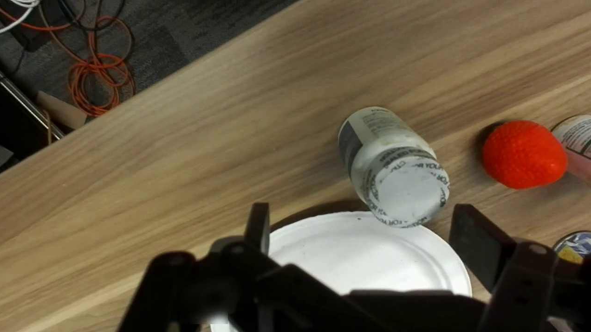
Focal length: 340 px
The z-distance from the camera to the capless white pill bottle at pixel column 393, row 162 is 15.8 centimetres.
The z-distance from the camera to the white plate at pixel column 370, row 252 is 27.7 centimetres.
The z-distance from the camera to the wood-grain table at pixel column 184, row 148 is 24.1 centimetres.
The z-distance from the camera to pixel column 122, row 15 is 117.6 centimetres.
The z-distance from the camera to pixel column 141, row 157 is 24.3 centimetres.
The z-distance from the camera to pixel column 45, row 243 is 27.1 centimetres.
